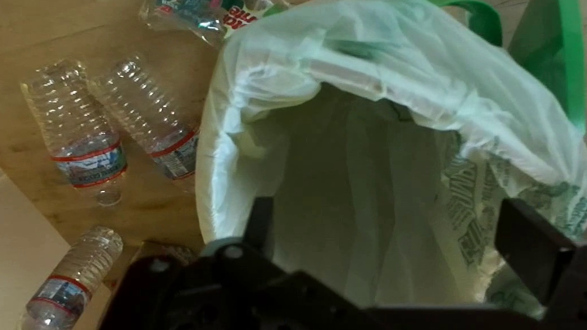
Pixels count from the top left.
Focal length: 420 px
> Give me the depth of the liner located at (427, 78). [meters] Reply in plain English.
The z-distance from the camera to the liner located at (427, 78) is 0.18 meters.
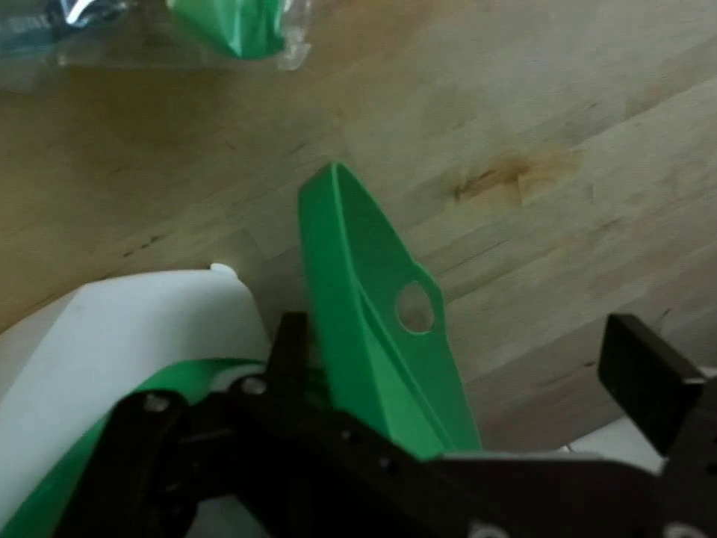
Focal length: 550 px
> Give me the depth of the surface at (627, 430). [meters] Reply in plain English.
The z-distance from the camera to the surface at (627, 430) is 0.55 meters.
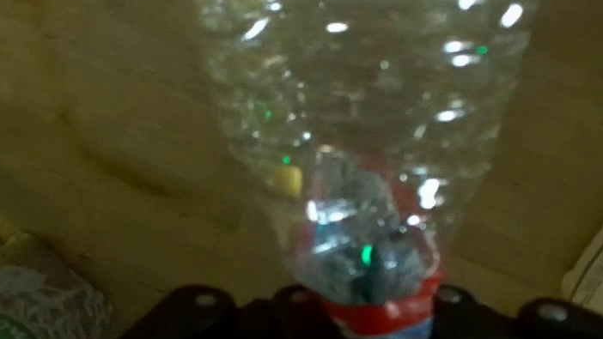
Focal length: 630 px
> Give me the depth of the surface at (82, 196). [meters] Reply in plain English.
The z-distance from the camera to the surface at (82, 196) is 0.37 meters.
